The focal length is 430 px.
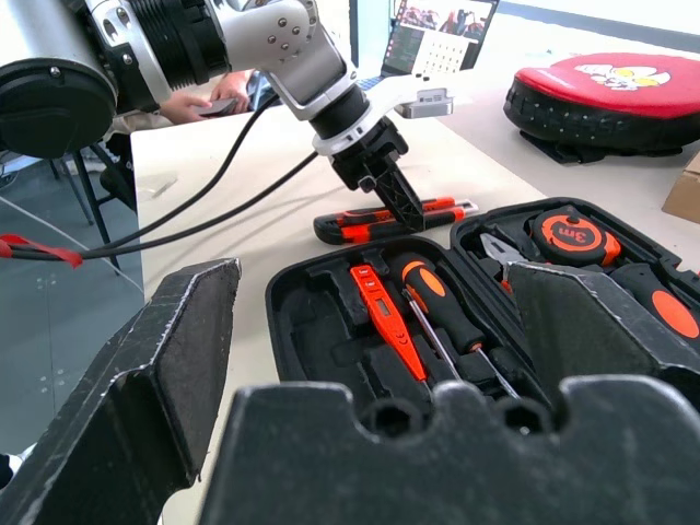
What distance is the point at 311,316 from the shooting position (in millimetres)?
311

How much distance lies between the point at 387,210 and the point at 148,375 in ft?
1.109

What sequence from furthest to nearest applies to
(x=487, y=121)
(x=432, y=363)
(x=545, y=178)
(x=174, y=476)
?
(x=487, y=121) → (x=545, y=178) → (x=432, y=363) → (x=174, y=476)

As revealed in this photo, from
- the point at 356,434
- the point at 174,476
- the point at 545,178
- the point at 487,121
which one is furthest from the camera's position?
the point at 487,121

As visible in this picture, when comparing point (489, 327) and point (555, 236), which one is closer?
point (489, 327)

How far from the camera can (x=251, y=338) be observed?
0.313 metres

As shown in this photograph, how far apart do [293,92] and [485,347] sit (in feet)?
0.691

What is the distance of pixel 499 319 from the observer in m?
0.273

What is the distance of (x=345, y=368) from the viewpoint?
0.910 feet

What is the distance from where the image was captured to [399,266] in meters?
0.330

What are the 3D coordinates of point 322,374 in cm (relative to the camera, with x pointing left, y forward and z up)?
(1.4, 27.4, -7.1)

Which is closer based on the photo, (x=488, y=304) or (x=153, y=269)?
(x=488, y=304)

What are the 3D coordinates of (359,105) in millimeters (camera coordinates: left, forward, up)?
(-11, 315, 112)

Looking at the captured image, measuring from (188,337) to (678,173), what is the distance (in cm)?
54.9

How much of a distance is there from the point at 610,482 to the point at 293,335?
0.856 feet

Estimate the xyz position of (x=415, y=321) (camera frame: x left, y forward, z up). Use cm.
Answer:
(-4.8, 29.7, -4.1)

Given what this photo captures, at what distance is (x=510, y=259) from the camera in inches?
12.74

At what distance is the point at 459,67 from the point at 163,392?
3.453 feet

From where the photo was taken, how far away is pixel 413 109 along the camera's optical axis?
1.077ft

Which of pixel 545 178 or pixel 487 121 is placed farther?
pixel 487 121

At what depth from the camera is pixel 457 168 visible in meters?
0.488

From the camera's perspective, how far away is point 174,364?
0.063m

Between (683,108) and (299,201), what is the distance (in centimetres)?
39.2
